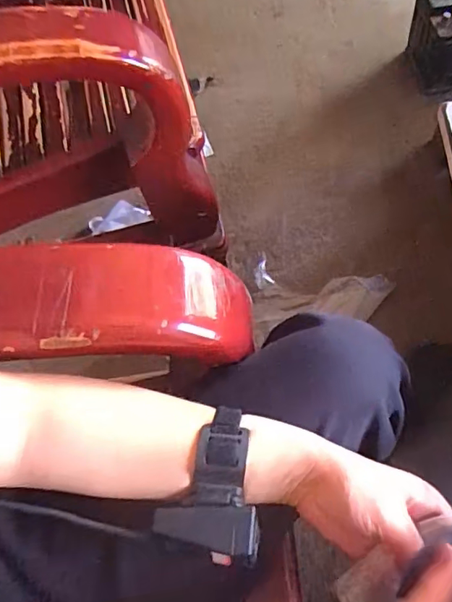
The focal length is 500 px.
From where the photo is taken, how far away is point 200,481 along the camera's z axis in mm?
373

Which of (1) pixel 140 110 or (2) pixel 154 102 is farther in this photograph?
(1) pixel 140 110

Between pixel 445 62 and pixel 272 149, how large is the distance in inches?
17.97

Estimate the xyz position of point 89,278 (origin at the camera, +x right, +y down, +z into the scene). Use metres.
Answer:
(-0.098, -0.019, 0.405)

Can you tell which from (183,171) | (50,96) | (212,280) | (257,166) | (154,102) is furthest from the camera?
(257,166)

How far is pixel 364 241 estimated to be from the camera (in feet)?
3.389

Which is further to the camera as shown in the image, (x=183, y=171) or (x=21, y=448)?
(x=183, y=171)

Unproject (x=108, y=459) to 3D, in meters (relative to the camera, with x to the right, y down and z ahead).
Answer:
(-0.078, 0.111, 0.385)

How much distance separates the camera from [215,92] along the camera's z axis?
51.40 inches

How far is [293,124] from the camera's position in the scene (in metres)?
1.199

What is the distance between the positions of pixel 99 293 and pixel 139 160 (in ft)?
1.200

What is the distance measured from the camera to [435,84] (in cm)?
112.6

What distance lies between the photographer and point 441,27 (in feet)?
3.449

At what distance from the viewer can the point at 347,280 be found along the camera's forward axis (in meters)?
0.970

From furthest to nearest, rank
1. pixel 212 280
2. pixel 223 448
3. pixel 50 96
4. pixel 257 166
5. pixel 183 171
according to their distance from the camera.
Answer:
pixel 257 166, pixel 50 96, pixel 183 171, pixel 212 280, pixel 223 448

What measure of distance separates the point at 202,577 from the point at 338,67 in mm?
1357

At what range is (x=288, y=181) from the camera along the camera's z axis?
1.143 metres

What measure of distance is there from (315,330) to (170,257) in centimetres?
13.7

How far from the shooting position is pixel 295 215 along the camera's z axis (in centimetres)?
110.9

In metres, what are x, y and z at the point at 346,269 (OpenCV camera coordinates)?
(0.260, -0.070, 1.027)

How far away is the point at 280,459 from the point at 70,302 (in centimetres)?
19.2

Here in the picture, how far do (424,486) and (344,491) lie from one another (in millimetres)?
63

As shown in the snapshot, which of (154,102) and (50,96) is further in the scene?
(50,96)
